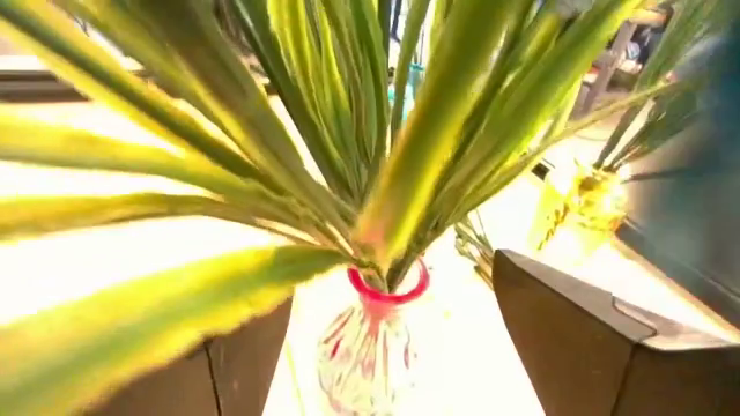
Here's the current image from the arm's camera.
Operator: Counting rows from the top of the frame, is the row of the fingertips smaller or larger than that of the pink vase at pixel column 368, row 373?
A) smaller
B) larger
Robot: A)
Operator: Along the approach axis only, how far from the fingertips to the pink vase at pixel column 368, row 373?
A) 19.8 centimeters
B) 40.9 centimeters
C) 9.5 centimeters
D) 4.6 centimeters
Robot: D)
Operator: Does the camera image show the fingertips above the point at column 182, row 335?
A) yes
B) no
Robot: A)
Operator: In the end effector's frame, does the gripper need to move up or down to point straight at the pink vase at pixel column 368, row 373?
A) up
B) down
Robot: B)
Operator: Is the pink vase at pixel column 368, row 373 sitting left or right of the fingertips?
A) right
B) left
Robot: B)
